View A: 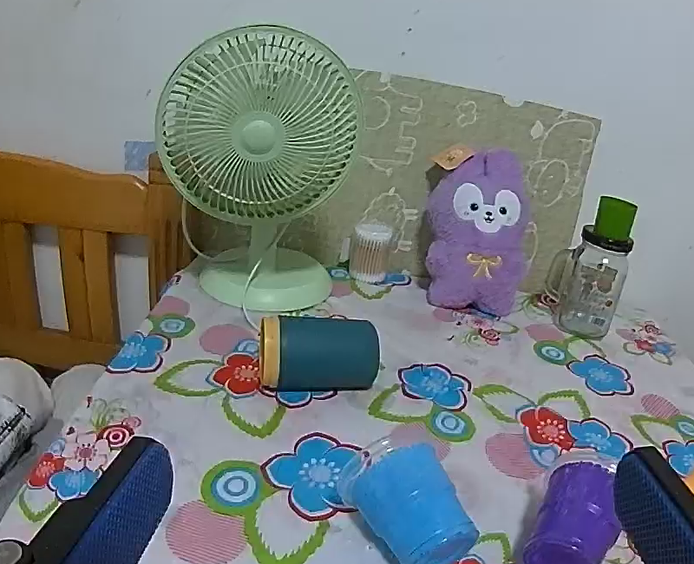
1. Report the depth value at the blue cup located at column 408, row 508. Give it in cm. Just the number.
30.5
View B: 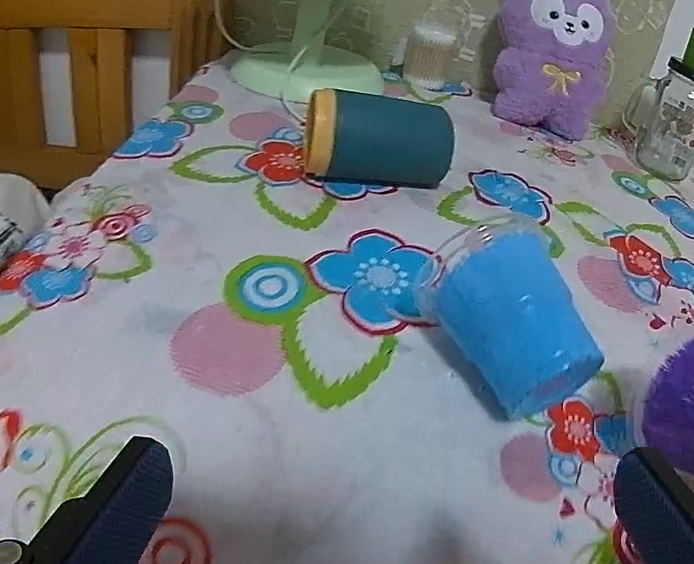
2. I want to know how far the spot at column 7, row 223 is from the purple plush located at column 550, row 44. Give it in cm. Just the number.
62.2
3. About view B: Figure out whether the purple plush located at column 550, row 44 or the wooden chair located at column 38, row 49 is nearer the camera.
purple plush
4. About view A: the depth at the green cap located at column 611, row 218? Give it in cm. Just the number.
61.2
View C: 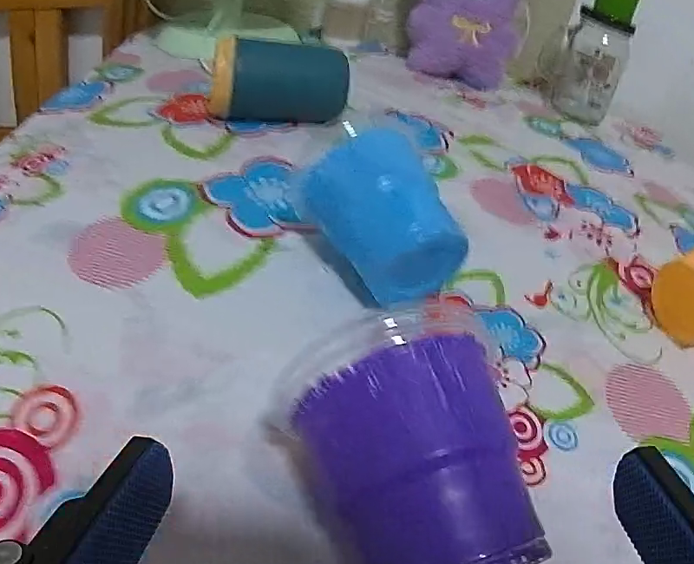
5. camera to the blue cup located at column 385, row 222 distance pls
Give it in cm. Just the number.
24.0
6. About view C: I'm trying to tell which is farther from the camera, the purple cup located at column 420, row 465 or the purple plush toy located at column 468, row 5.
purple plush toy
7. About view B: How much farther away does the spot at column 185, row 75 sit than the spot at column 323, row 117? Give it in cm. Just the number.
27.3
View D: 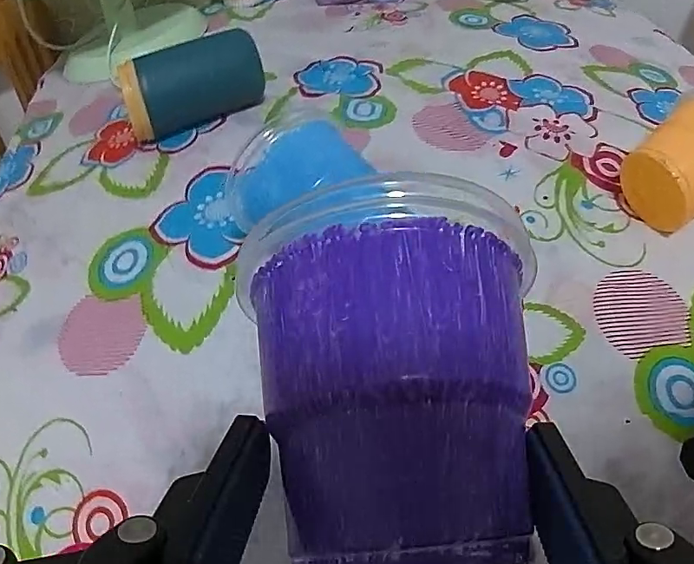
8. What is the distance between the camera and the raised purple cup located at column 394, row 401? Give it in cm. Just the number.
9.6
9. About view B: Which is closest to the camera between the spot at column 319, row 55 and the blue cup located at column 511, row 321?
blue cup located at column 511, row 321
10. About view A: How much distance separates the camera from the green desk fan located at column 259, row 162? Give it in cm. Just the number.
52.1
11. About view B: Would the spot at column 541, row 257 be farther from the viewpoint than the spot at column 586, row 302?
No
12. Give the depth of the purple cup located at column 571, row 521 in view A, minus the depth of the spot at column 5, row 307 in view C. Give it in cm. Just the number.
7.7
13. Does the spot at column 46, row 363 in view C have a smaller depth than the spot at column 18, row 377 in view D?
Yes
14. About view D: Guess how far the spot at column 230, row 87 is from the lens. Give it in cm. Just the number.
38.2
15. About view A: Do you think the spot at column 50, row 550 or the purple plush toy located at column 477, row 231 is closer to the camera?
spot at column 50, row 550
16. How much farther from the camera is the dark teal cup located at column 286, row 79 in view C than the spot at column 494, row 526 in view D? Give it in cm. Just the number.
29.9
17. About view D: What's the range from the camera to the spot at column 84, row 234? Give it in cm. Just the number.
32.6
